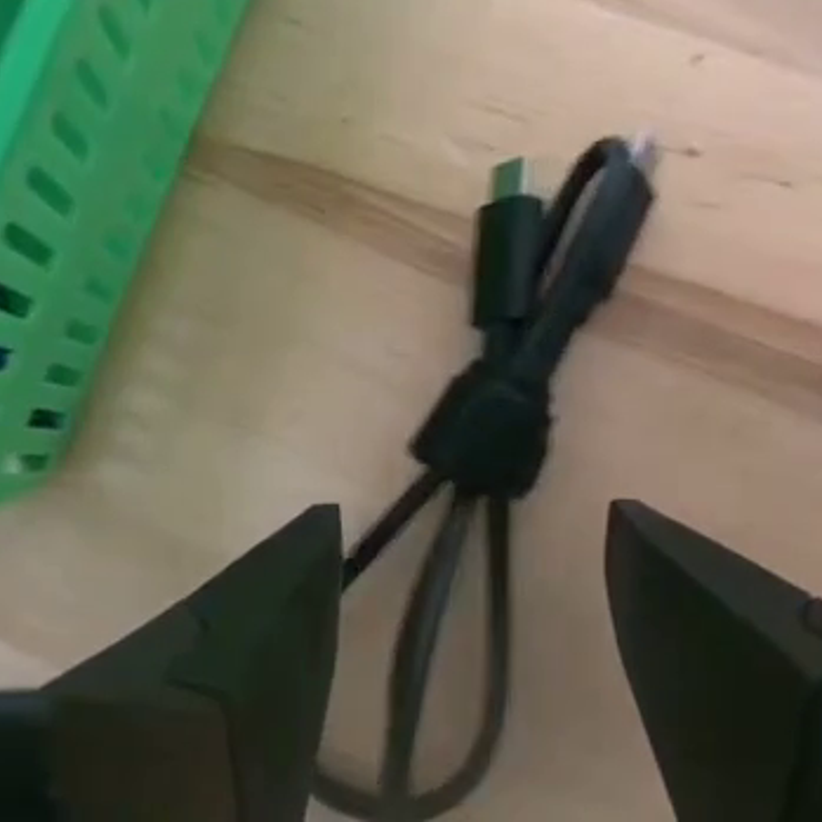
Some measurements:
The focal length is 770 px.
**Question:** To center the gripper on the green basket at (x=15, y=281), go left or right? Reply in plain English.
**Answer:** To line up with the green basket at (x=15, y=281), the gripper must shift left.

